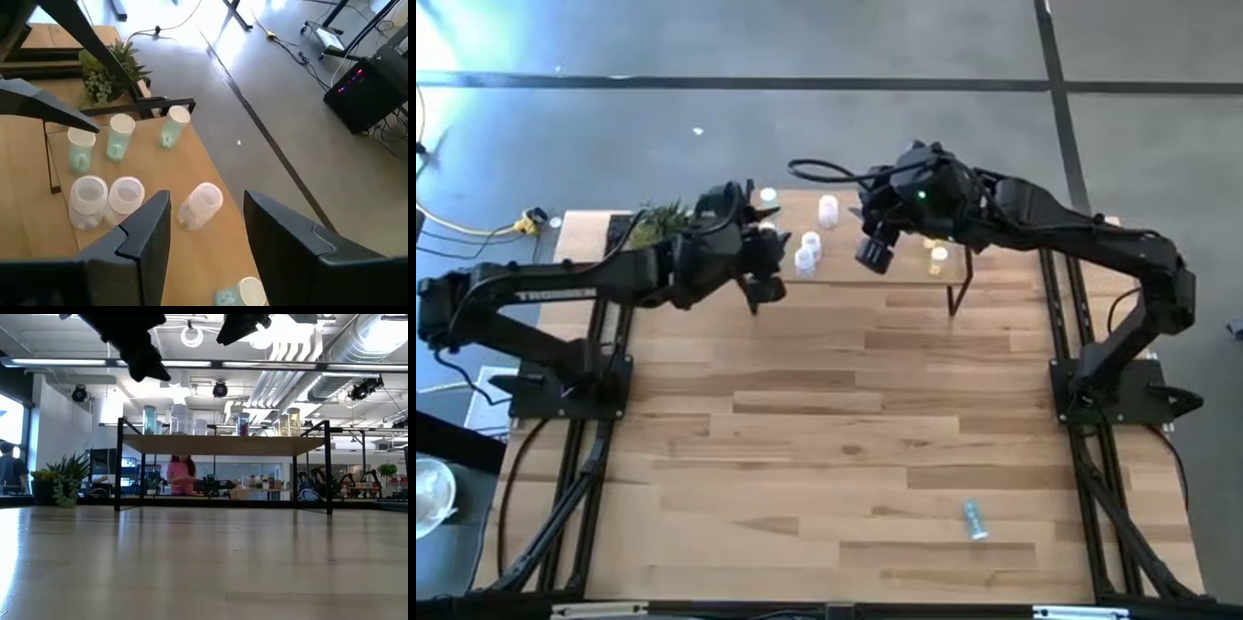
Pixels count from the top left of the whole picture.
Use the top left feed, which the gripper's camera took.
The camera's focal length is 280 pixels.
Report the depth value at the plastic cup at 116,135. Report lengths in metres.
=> 0.289 metres
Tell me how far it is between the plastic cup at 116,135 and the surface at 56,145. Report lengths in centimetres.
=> 8.3 centimetres
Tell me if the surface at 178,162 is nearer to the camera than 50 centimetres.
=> yes
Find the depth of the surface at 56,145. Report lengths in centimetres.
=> 31.1 centimetres
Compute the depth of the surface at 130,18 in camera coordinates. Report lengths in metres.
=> 2.297 metres
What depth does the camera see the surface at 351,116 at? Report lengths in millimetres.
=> 2562 millimetres
